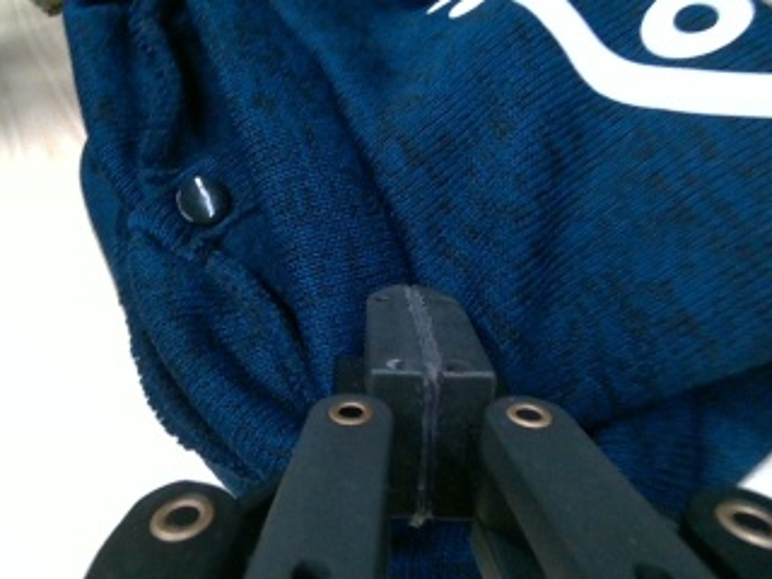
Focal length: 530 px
Operator: Does a leftward nudge carry the small dark button at (x=206, y=199) toward the centre or away from the centre of the image?
Robot: away from the centre
Operator: If the image were rotated by two quarter turns, would the knit fabric at (x=522, y=203) sit on the left or right?
Robot: left
Operator: Pushing the small dark button at (x=206, y=199) leftward: does that bring it nearer the image centre?
Robot: no
Operator: Bucketing x into two bins where bin 0 is the right half, which does the part of the knit fabric at (x=522, y=203) fall in, column 1 or column 0?
Robot: column 0
